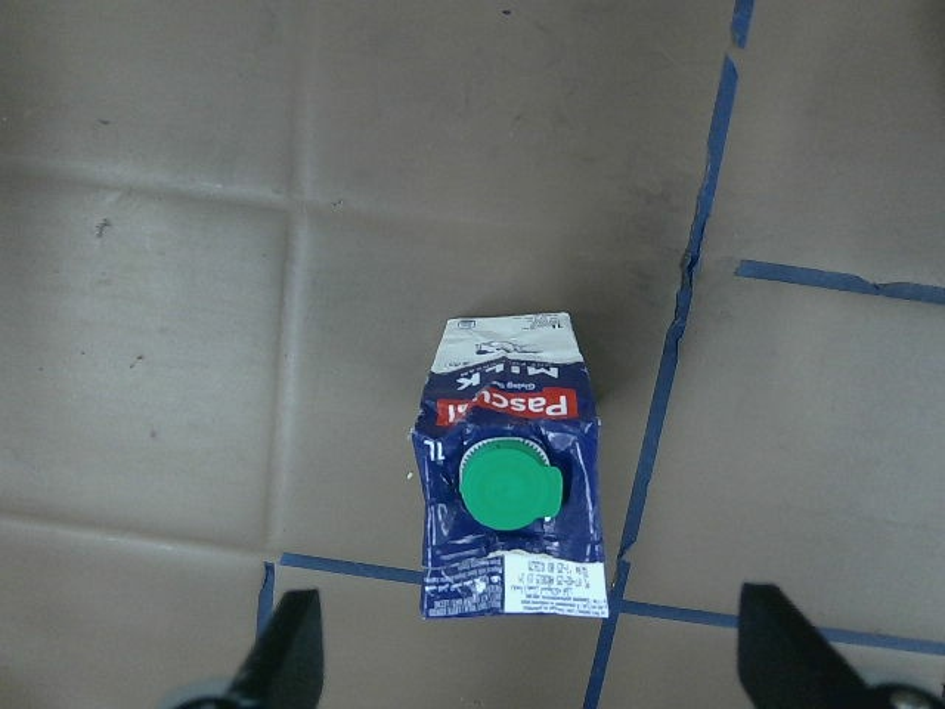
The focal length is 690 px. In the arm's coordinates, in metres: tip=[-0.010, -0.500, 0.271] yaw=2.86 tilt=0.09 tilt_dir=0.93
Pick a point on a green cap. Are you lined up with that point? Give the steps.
Green cap: at (510, 486)
Going straight down, the gripper lands at: (516, 476)
Error right in the image: about -0.002 m
Error up in the image: about -0.004 m
Image right, in the arm's axes = (cos(yaw), sin(yaw)) = (cos(2.86), sin(2.86)) = (-0.961, 0.278)
Image up, in the arm's axes = (-sin(yaw), cos(yaw)) = (-0.278, -0.961)
Move = error right * image right + error up * image up = -0.002 * (-0.961, 0.278) + (-0.004) * (-0.278, -0.961) = (0.003, 0.003) m
New position = tip + move = (-0.010, -0.500) + (0.003, 0.003) = (-0.007, -0.497) m
Length of the move = sqrt(0.003^2 + 0.003^2) = 0.004 m
Lined up (within 0.02 m)? 0.004 < 0.02, so yes
